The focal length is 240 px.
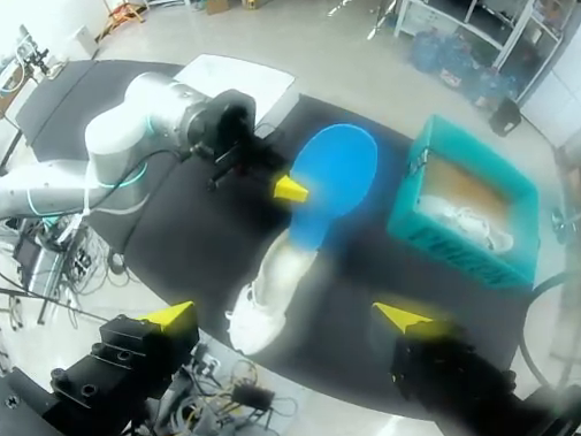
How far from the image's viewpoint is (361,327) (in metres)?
0.49

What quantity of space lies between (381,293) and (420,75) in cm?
223.0

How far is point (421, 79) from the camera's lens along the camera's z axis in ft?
5.74

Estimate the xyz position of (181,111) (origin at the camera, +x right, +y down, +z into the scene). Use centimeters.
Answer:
(-16.0, -15.8, 30.8)

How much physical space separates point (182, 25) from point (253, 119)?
3516mm

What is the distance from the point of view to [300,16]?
2.15m

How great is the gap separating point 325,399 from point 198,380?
0.66 m

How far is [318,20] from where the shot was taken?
2113 millimetres

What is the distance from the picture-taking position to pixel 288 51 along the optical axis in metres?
1.92

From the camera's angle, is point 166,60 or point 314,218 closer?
point 314,218

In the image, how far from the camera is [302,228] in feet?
1.18

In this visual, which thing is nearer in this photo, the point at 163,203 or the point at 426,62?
the point at 163,203

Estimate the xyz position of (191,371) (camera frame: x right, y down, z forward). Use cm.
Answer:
(-50.0, 77.8, 98.3)

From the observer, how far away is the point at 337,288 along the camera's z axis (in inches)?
20.36

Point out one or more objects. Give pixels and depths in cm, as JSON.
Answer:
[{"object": "shoebox", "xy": [461, 211], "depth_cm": 45.9}]

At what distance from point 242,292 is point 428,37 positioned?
2.39 m

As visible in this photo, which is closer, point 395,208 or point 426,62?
point 395,208

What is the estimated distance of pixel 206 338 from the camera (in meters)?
1.05
